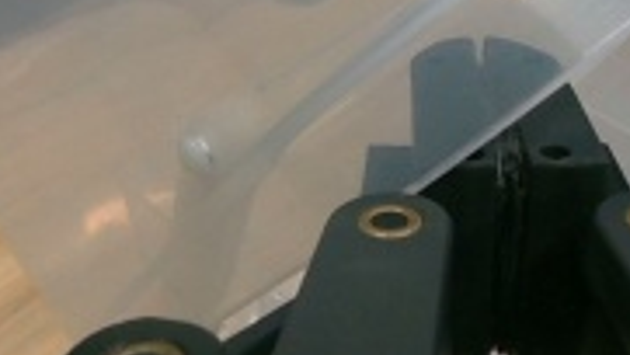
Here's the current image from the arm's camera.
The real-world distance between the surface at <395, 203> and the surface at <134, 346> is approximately 3.0 cm.
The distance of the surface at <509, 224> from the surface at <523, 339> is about 1.4 cm.
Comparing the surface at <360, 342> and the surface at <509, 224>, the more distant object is the surface at <509, 224>.
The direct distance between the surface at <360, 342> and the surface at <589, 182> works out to 3.6 cm.
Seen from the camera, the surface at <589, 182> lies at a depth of 8.3 cm.
